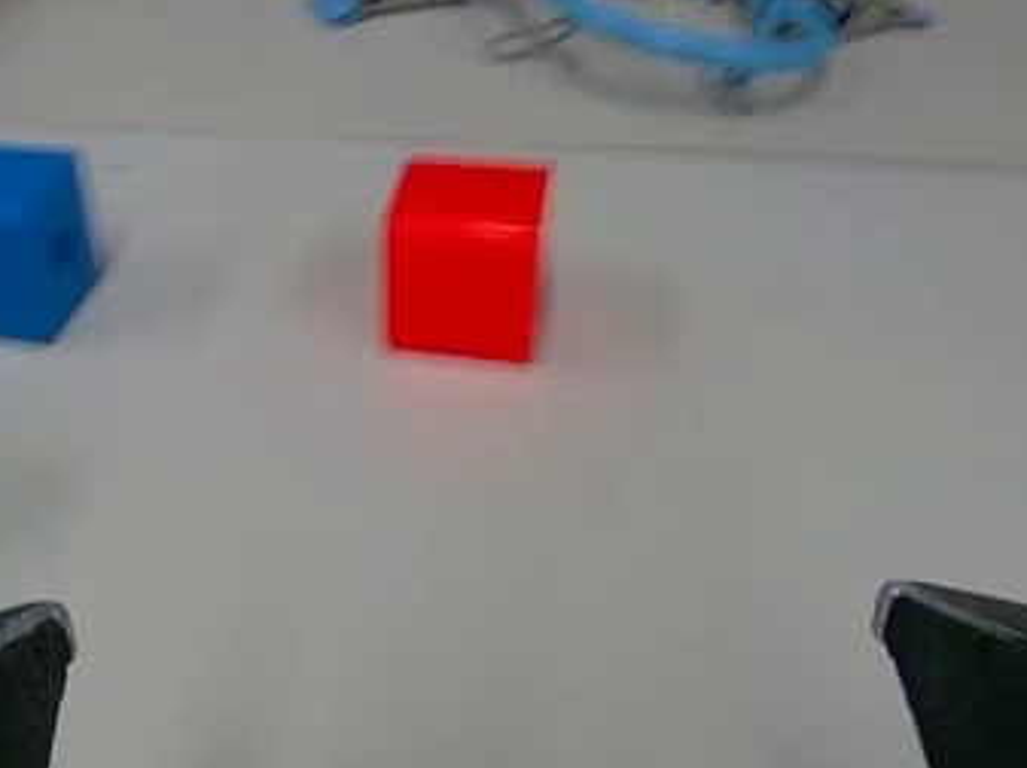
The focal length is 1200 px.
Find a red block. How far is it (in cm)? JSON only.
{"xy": [461, 233], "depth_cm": 21.4}
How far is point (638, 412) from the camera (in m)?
0.22
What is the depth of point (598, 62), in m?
0.34
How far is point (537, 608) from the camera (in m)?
0.18
